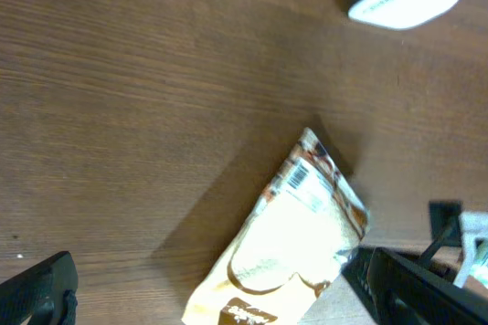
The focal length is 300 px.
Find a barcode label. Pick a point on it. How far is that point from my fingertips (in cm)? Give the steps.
Where the fingertips would meet: at (221, 266), depth ~ 9.5 cm
Barcode label: at (300, 173), depth ~ 29.4 cm
Ahead = object depth - fingertip depth = 29.4 - 9.5 = 19.9 cm
Right of the fingertips ~ 7.6 cm
Down from the fingertips ~ -2.1 cm
Total distance = sqrt(ahead**2 + right**2 + down**2) = sqrt(19.9**2 + 7.6**2 + (-2.1)**2) = 21.4 cm
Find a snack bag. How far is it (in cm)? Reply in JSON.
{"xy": [285, 256], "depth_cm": 29.6}
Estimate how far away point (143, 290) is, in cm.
28.1
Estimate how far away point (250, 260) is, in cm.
28.2
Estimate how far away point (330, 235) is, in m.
0.301
